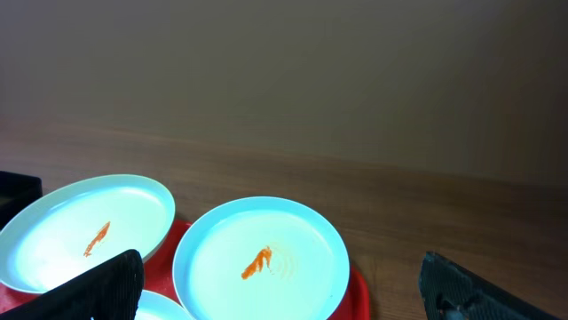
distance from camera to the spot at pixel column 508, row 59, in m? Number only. 0.49
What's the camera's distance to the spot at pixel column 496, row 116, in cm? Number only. 54
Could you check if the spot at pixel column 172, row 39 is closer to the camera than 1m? yes
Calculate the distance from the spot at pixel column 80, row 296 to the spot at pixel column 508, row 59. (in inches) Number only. 25
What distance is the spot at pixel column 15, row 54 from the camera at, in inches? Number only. 25
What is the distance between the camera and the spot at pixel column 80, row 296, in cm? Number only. 7
